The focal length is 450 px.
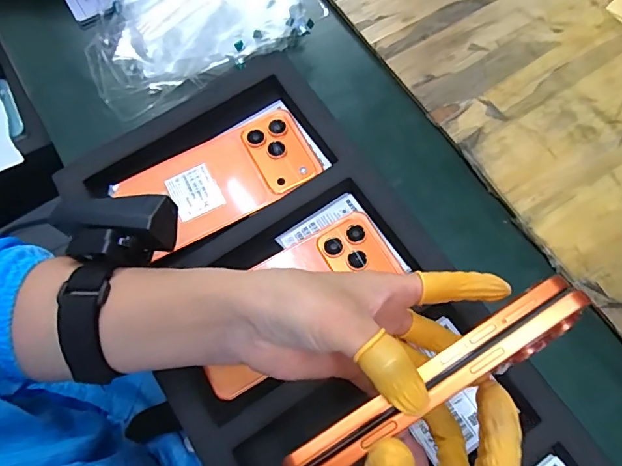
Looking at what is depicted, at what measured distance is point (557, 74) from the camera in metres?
0.413

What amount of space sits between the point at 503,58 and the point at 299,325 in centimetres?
34.9

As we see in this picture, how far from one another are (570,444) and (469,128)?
25.3cm

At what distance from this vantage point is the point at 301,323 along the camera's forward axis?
209 millimetres

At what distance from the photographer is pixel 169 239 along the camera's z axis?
27.6 cm

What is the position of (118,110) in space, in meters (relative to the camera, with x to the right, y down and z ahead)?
(-0.179, -0.113, 0.414)

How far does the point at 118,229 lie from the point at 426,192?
247 mm

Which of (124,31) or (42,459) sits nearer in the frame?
(42,459)

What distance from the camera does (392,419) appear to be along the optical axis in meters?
0.205

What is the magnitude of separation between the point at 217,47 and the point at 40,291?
0.851ft

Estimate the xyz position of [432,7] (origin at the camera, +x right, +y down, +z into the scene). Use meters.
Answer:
(0.120, -0.223, 0.441)

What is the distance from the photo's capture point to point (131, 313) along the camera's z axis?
9.39 inches

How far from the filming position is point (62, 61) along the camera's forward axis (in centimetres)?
45.1

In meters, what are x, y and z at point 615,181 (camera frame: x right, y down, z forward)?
(0.256, -0.044, 0.375)

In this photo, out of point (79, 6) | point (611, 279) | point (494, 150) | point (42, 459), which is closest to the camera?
point (42, 459)

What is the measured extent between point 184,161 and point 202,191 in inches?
1.32

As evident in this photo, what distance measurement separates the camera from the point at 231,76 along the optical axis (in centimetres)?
39.6

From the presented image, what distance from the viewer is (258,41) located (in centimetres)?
41.3

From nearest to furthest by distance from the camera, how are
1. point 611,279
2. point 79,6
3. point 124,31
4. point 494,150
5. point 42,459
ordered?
1. point 42,459
2. point 611,279
3. point 494,150
4. point 124,31
5. point 79,6

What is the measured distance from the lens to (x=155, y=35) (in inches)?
16.45

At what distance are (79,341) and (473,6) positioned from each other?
1.479ft

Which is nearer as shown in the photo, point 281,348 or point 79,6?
point 281,348

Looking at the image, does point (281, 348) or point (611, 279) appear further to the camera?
point (611, 279)
